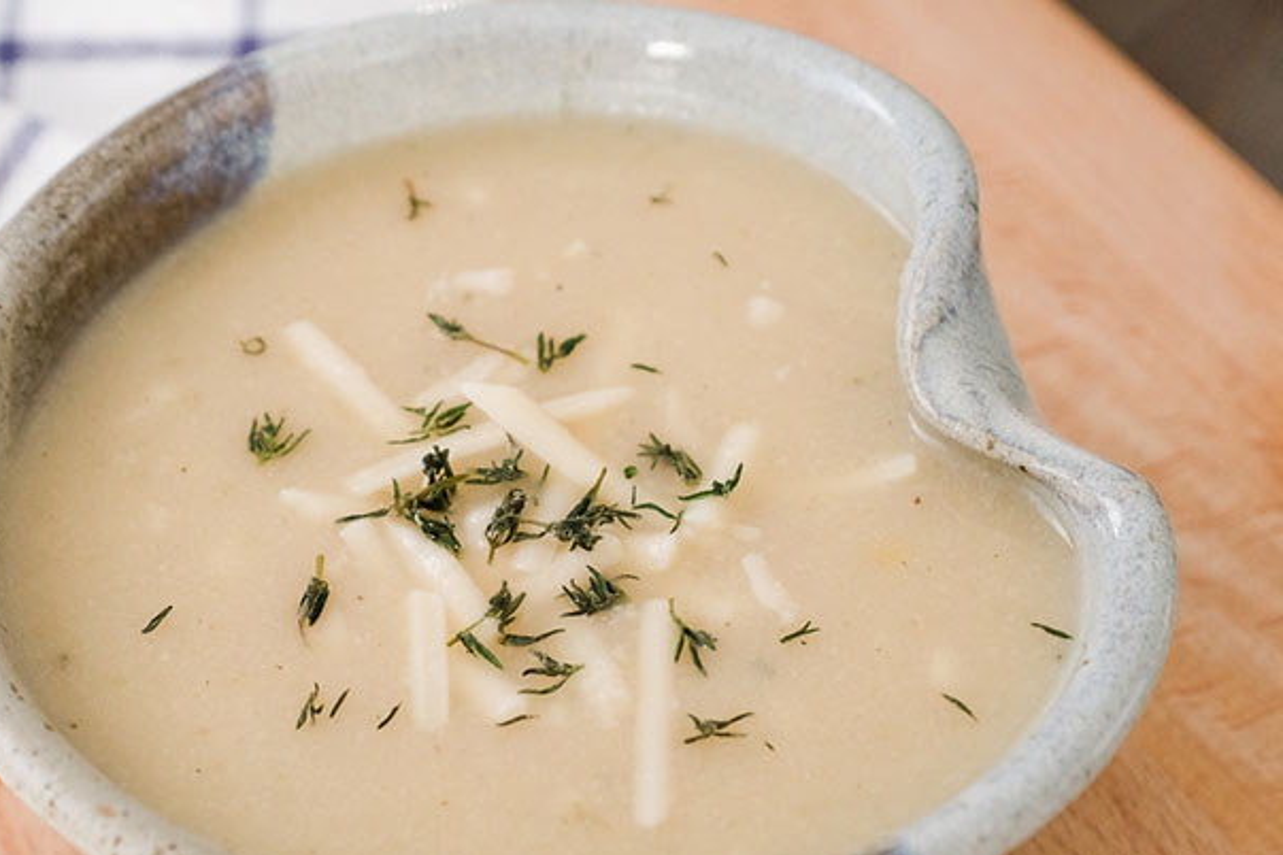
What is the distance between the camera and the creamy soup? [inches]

13.2 inches.

